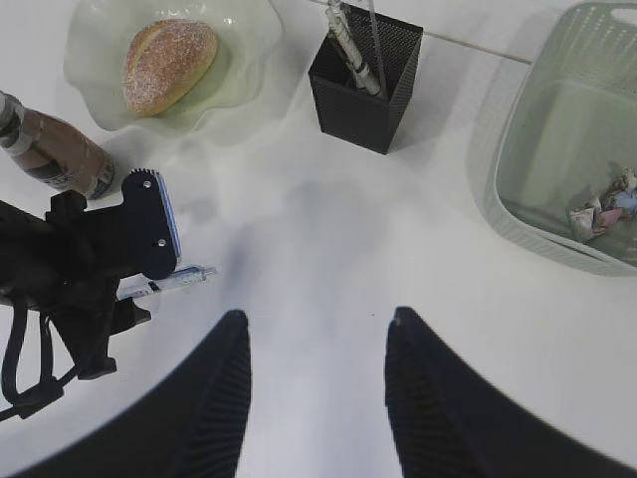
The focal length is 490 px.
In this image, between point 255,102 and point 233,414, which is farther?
point 255,102

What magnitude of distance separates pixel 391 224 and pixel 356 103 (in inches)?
4.87

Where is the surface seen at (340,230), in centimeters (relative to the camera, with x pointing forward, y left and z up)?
(46.9, -1.9, -1.1)

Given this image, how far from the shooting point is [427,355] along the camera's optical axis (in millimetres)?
93

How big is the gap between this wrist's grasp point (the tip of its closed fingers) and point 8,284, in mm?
227

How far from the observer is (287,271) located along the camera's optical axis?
18.26 inches

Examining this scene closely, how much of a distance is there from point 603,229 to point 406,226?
167 millimetres

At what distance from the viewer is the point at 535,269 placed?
439 mm

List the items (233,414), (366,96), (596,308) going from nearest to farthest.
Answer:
(233,414)
(366,96)
(596,308)

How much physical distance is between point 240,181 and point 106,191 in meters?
0.140

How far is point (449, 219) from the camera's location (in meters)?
0.460

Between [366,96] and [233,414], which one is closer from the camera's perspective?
[233,414]

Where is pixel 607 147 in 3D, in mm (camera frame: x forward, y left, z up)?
(461, -268, 67)

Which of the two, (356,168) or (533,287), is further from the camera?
(356,168)

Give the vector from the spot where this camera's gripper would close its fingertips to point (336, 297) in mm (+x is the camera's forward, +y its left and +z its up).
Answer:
(331, -16, -47)

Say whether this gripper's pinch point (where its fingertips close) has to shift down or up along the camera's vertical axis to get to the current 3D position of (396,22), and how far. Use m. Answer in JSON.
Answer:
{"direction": "up", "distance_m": 0.187}

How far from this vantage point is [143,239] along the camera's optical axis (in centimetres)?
30.5

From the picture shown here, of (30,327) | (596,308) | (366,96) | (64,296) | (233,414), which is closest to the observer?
(233,414)

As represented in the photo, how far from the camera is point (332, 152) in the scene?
1.613ft

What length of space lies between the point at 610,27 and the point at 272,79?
31.8 cm

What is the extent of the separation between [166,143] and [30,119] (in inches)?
5.50

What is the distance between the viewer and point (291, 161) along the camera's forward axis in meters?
0.494

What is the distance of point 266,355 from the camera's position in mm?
445

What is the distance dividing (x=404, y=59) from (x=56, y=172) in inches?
12.77

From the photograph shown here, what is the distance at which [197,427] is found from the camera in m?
0.073

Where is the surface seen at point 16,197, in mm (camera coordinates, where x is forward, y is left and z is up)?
(516, 319, 23)

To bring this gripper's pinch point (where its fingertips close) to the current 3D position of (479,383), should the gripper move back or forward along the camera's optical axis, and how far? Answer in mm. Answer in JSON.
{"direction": "back", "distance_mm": 37}
